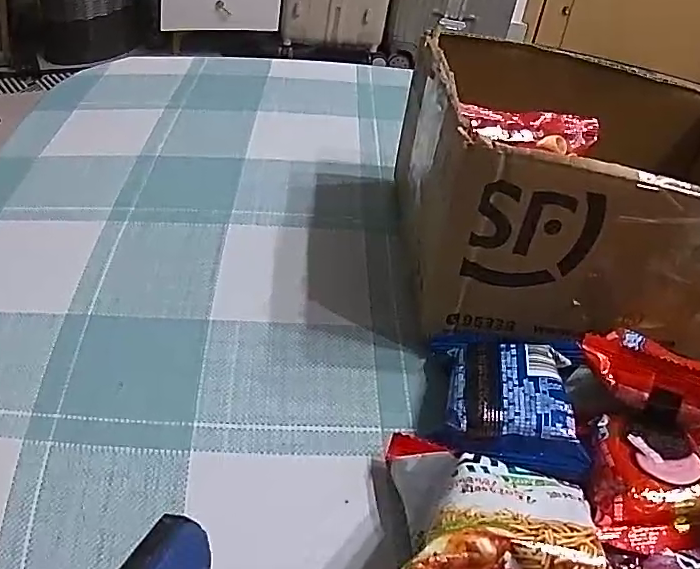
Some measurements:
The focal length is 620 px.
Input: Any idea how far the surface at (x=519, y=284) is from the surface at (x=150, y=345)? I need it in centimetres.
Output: 16.7 cm.
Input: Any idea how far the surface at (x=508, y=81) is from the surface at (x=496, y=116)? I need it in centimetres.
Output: 7.3 cm.
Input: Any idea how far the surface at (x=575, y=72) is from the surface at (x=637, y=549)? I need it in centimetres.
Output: 27.4 cm.
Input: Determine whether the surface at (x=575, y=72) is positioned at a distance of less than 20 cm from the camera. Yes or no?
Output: No.
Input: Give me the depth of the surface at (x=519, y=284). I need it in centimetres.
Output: 25.3 cm.
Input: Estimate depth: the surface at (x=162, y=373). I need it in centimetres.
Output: 26.1 cm.
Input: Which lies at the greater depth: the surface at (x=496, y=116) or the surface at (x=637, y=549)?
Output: The surface at (x=496, y=116).
